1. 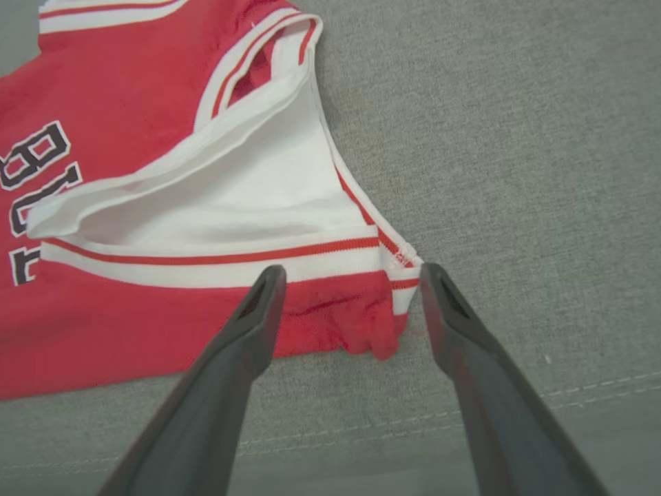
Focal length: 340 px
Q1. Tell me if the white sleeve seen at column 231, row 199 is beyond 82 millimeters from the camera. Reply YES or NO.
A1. YES

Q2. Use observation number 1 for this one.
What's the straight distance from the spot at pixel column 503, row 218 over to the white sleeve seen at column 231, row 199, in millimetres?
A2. 115 millimeters

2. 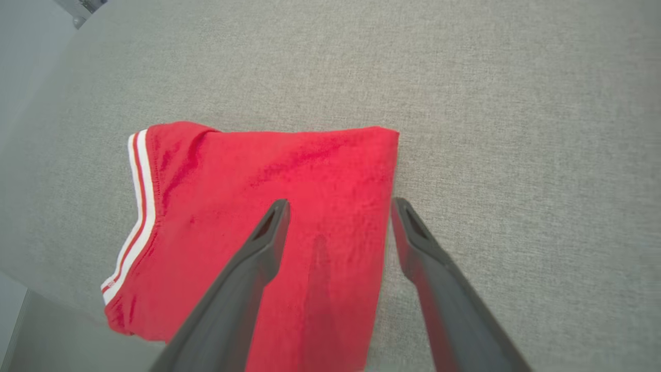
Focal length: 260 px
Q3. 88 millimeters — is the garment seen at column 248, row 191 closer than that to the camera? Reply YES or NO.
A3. NO

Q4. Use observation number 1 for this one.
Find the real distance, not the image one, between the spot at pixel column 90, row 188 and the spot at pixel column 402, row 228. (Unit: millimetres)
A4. 128 millimeters

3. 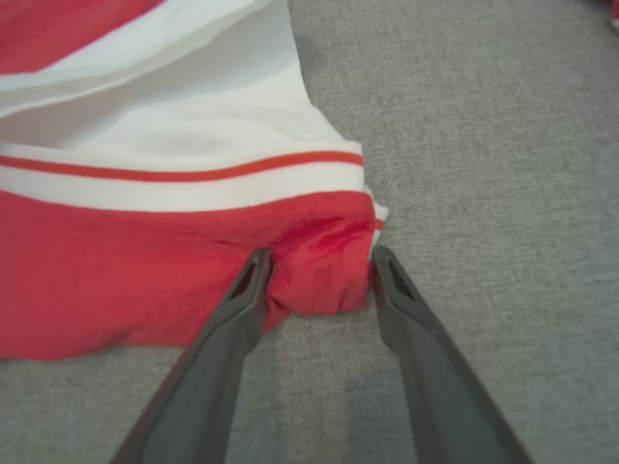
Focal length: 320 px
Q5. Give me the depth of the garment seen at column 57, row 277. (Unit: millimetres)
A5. 106 millimeters

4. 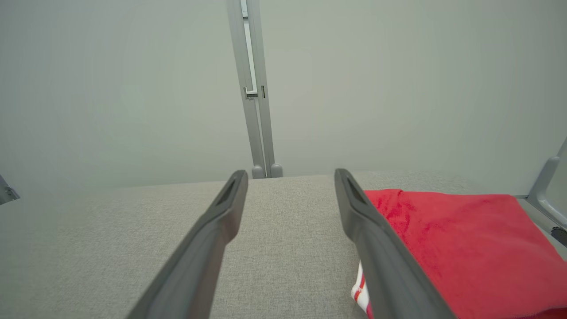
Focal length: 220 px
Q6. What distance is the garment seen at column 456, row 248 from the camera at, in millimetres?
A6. 207 millimeters

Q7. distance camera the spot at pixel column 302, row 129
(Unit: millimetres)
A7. 703 millimeters

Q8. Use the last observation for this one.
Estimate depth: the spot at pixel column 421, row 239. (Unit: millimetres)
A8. 223 millimeters

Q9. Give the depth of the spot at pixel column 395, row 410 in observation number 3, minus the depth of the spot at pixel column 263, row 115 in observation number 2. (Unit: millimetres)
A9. -147 millimeters

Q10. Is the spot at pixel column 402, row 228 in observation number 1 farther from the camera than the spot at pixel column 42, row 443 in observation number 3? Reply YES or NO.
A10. YES

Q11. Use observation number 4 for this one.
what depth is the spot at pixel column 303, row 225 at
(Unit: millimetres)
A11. 319 millimeters

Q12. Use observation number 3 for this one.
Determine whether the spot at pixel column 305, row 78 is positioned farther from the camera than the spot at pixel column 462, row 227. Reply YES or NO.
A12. YES

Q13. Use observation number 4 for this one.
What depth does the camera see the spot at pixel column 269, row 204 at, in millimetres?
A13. 369 millimeters

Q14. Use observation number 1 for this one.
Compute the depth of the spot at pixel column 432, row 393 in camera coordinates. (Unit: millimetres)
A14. 130 millimeters

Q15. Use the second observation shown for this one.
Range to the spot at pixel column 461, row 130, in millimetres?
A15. 190 millimeters

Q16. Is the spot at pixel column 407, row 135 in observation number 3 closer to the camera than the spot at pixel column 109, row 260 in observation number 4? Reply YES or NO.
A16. YES

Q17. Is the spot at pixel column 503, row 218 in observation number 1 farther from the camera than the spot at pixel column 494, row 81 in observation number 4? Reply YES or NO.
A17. NO

